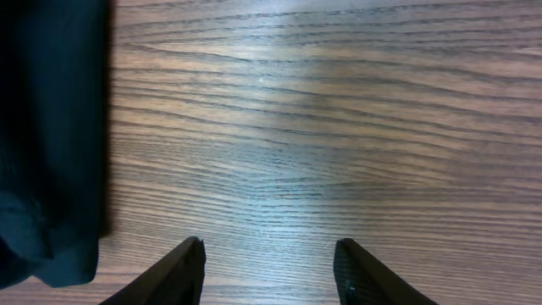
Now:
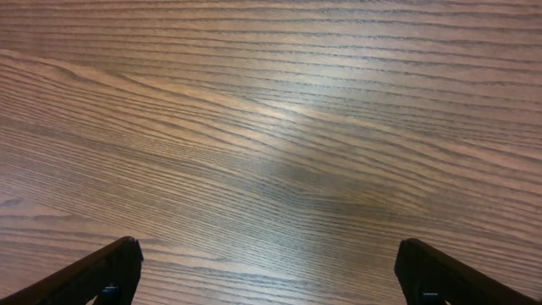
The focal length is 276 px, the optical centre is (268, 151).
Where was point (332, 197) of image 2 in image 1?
[303, 179]
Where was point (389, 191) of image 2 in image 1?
[389, 158]
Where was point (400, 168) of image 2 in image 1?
[404, 119]
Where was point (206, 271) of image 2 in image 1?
hidden
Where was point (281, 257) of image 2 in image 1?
[250, 264]
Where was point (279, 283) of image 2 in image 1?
[255, 292]
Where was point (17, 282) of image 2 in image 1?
out of view
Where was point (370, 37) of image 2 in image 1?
out of view
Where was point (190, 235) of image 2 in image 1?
[129, 251]
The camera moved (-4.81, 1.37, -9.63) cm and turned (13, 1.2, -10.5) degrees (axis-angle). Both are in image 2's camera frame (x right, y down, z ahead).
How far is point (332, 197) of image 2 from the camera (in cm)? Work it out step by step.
Same point in image 1: (303, 179)
Lens distortion: small
Without the rotation = (303, 179) rotated by (-13, -1.2, 10.5) degrees = (287, 250)
Shift in y = 250 - 197 = 53 px
Pixels from centre = 250 - 151 = 99 px
Depth = (focal length * move down - pixels from centre * move ahead) / shift = (276 * 1.37 - 99 * (-9.63)) / 53 = (378.12 - (-953.37)) / 53 = 1331.49 / 53 = 25.1 cm
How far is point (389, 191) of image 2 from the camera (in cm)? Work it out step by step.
Same point in image 1: (389, 158)
Lens distortion: small
Without the rotation = (389, 158) rotated by (-13, -1.2, 10.5) degrees = (378, 244)
Shift in y = 244 - 191 = 53 px
Pixels from centre = 244 - 151 = 93 px
Depth = (focal length * move down - pixels from centre * move ahead) / shift = (276 * 1.37 - 93 * (-9.63)) / 53 = (378.12 - (-895.59)) / 53 = 1273.71 / 53 = 24.0 cm
